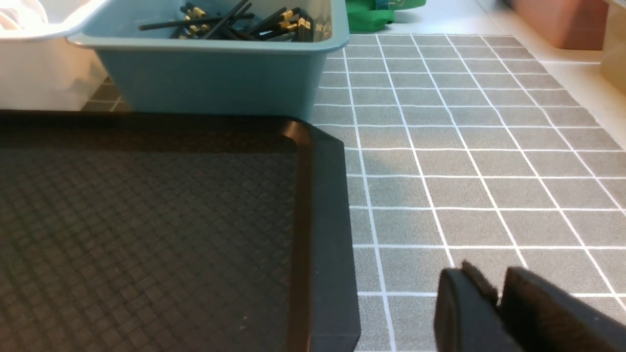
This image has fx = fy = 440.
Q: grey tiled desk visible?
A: yes
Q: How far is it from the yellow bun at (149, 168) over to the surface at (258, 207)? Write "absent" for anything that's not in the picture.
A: absent
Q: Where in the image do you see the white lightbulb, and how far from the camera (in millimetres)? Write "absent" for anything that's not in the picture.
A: absent
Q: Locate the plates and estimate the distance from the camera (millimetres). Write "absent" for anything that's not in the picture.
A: absent
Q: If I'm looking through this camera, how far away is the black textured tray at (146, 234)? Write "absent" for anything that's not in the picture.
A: about 322 millimeters
